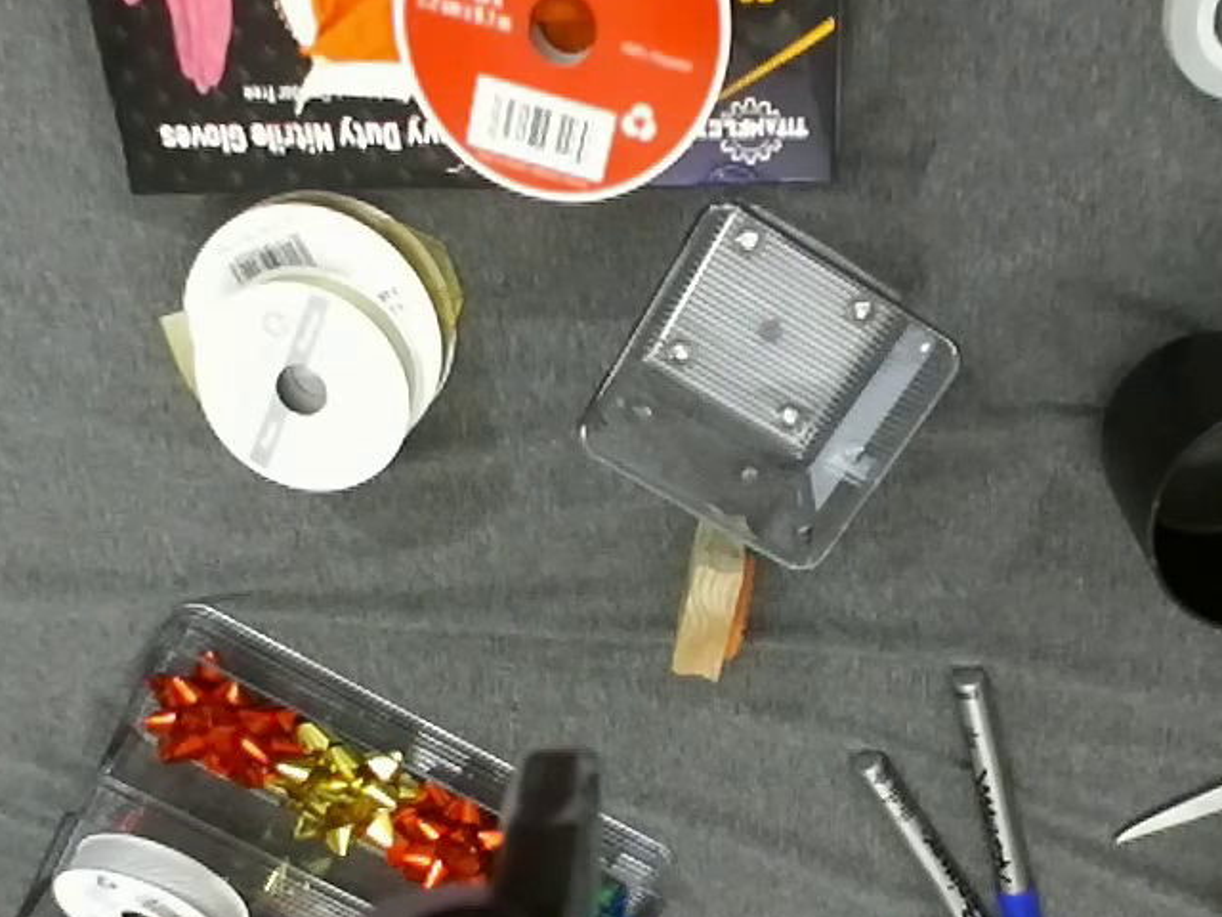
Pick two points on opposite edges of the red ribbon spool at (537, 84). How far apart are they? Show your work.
Physical span ≈ 9.4 cm
Edge pixels: (417, 84), (722, 84)
Apparent span = 722 − 417 = 305 px
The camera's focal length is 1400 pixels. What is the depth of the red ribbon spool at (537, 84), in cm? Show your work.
Depth = focal length × physical span / apparent span = 1400 × 9.4 / 305 = 43.1 cm
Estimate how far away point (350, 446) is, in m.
0.54
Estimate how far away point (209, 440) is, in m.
0.59
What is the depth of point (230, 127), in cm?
47.0
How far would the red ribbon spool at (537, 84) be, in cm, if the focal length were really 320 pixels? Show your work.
Depth = focal length × physical span / apparent span = 320 × 9.4 / 305 = 9.9 cm
